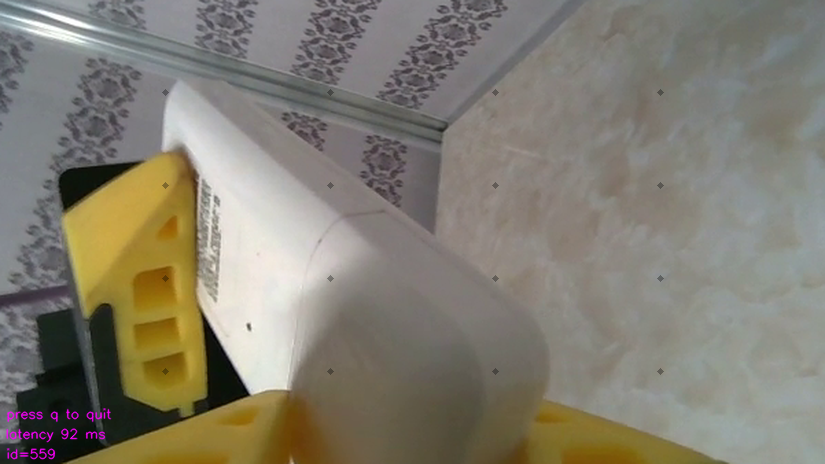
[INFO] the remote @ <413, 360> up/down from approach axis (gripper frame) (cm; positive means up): 2.8
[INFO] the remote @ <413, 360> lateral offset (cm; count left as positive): -0.3
